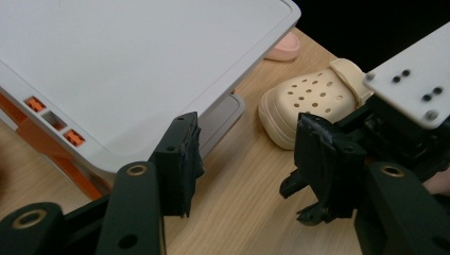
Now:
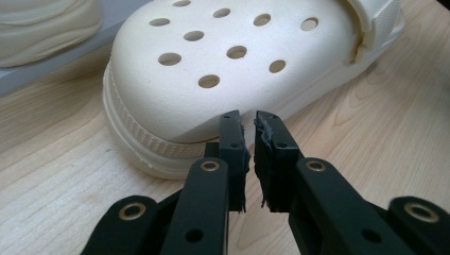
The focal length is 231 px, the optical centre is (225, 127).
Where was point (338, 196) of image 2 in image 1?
on the gripper
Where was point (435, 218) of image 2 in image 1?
on the gripper
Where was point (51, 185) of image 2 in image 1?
out of view
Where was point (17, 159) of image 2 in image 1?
out of view
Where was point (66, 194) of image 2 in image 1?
out of view
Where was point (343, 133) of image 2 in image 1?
hidden
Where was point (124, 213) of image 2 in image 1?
on the gripper
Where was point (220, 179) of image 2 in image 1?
on the gripper
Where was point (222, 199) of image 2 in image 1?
on the gripper
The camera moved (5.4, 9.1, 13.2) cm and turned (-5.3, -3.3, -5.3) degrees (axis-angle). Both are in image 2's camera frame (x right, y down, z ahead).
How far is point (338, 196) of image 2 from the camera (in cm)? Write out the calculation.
In image 1: it moves with the camera, so can't triangulate
Estimated depth: about 5.8 cm
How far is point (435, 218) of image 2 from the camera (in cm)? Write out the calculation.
In image 1: it moves with the camera, so can't triangulate
Estimated depth: about 5.4 cm
